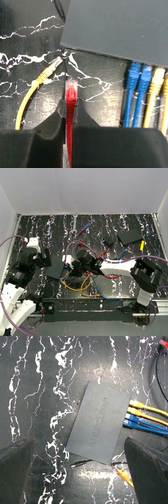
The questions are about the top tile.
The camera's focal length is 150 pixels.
How distant is the point at (105, 43) from the switch at pixel (130, 29), in cm? Reply in plain English.
Answer: Roughly 3.5 centimeters.
Where along the depth axis is the point at (103, 64), counting from the camera, in cm? Reply in plain English.
Answer: Its depth is about 21.0 centimeters.
The point at (26, 58) is further than the red plug at pixel (71, 85) by how much, in cm? Reply in plain English.
Answer: By about 6.4 centimeters.
Tell me the distance between the point at (26, 58) and the red plug at pixel (71, 85). (Unit: cm) Reply in plain English.
Answer: The distance is about 10.1 centimeters.
Compute the depth of the point at (105, 43) in camera coordinates. (Unit: cm) Reply in plain English.
Answer: The depth is 18.7 centimeters.
Depth of the switch at pixel (130, 29) from the viewer, in cm? Reply in plain English.
Answer: I'd say 18.8 centimeters.
What's the z-distance of the point at (102, 32) from the camera, in cm? Reply in plain English.
Answer: Close to 18.8 centimeters.
